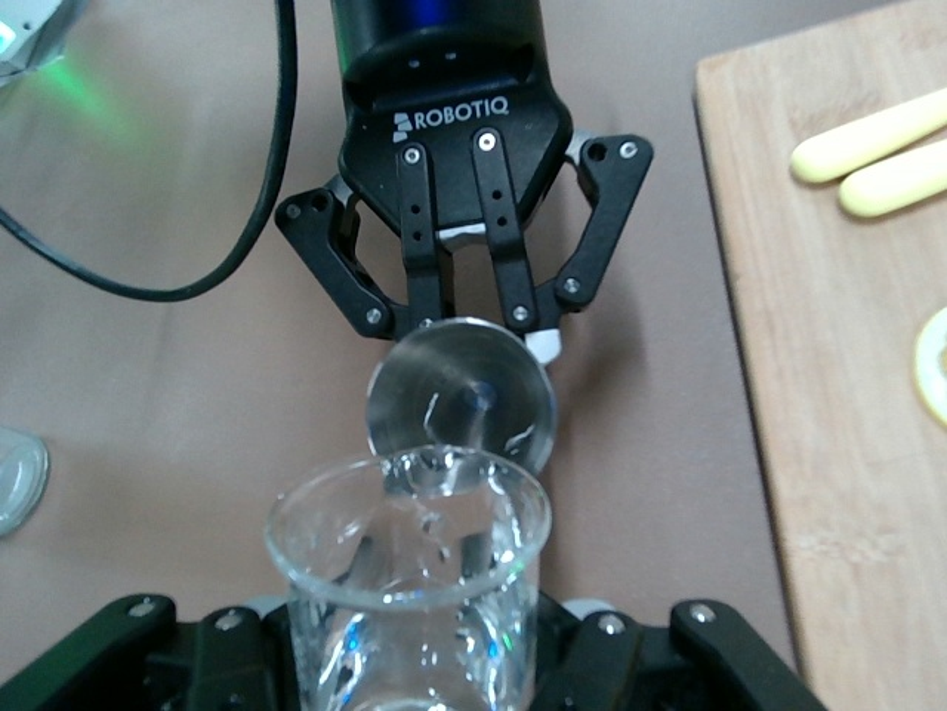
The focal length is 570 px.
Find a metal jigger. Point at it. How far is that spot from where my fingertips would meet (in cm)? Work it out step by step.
Where the fingertips would meet: pixel (439, 566), depth: about 16.4 cm
Metal jigger: pixel (462, 384), depth: about 16.7 cm
Ahead = object depth - fingertip depth = 16.7 - 16.4 = 0.3 cm
Right of the fingertips: about 0.6 cm
Down from the fingertips: about -5.2 cm
Distance = sqrt(ahead^2 + right^2 + down^2) = sqrt(0.3^2 + 0.6^2 + (-5.2)^2) = 5.2 cm
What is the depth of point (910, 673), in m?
0.177
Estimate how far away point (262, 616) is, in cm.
11.3
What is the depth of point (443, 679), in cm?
11.0
